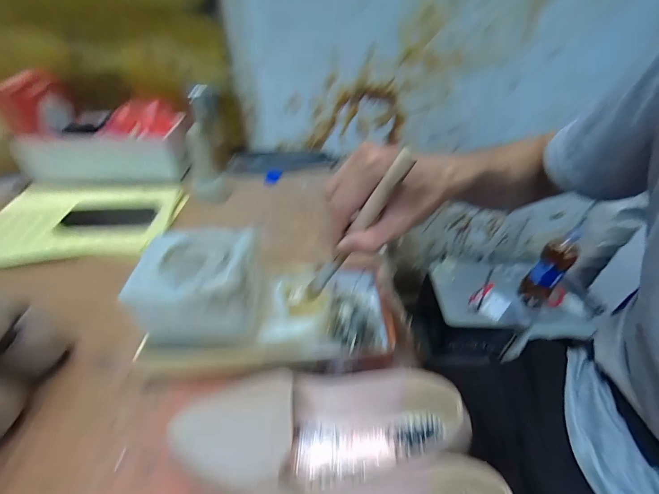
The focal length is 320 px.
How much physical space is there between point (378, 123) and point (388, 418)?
0.684 m

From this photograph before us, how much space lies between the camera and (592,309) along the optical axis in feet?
3.106

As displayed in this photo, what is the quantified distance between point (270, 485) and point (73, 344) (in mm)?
281

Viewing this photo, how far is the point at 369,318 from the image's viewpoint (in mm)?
411

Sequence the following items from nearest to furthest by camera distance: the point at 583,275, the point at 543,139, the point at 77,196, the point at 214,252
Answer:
the point at 214,252
the point at 543,139
the point at 77,196
the point at 583,275

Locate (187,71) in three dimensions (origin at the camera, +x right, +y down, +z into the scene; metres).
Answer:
(-0.359, -0.443, 0.803)

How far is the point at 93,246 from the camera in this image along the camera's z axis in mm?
501

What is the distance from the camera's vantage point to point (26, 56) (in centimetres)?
61.6

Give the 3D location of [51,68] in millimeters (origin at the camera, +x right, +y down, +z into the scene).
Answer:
(-550, -354, 628)

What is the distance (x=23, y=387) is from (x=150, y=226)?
0.909 feet

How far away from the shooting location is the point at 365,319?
407 millimetres

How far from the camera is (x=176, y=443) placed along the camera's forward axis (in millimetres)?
277

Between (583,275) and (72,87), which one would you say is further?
(583,275)

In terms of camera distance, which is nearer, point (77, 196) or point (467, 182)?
point (467, 182)

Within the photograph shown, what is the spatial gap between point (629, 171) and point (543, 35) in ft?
1.950

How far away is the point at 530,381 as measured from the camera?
0.482 m

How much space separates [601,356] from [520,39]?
0.693 metres

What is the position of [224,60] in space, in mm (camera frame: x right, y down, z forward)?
(-235, -420, 715)

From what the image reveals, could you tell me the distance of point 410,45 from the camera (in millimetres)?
676

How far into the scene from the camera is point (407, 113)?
772mm

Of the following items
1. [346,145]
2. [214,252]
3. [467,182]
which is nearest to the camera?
[467,182]

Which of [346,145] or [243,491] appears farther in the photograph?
[346,145]

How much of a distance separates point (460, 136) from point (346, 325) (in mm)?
666
